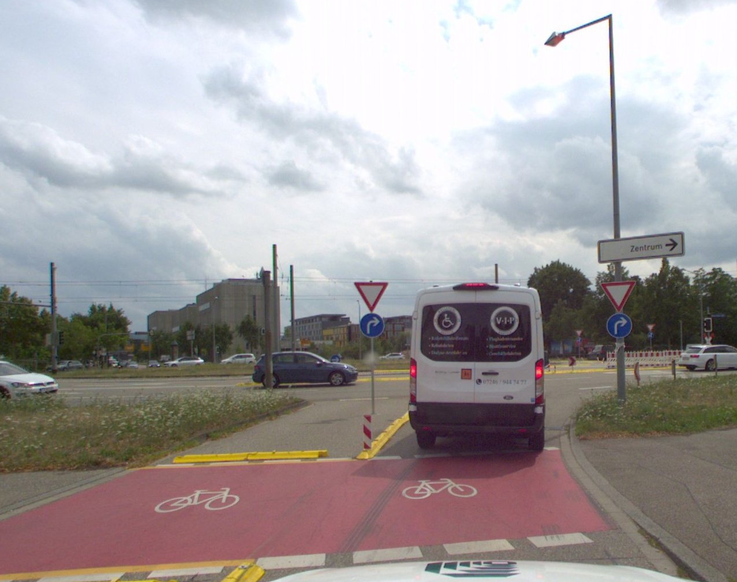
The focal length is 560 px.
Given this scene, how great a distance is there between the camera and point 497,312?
774cm

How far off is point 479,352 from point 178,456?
14.8 ft

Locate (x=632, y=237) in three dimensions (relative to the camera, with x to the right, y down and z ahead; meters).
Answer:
(6.37, -1.29, 12.74)

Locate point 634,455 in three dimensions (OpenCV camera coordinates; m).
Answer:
(3.81, 2.31, 7.31)

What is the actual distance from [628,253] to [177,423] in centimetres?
1037

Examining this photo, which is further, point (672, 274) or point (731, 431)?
point (672, 274)

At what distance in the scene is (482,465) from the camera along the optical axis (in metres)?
7.19

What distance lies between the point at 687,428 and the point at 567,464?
384cm

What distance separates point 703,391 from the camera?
14942mm

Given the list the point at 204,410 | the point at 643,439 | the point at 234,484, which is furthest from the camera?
the point at 204,410

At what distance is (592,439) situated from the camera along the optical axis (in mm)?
8827

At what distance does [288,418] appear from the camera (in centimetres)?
1313

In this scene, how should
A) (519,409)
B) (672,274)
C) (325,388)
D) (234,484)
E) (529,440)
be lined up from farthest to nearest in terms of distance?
1. (672,274)
2. (325,388)
3. (529,440)
4. (519,409)
5. (234,484)

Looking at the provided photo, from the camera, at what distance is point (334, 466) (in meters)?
7.56

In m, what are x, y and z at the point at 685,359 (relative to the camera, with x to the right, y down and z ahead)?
(17.71, 3.64, 28.48)

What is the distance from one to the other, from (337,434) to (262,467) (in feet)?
9.61

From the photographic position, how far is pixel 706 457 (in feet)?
22.3

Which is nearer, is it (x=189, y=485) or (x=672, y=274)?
(x=189, y=485)

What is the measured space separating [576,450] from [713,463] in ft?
6.65

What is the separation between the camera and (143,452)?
28.5 ft

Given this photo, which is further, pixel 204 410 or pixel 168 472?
pixel 204 410

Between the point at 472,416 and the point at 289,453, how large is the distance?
280 centimetres

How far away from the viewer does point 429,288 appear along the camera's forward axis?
316 inches
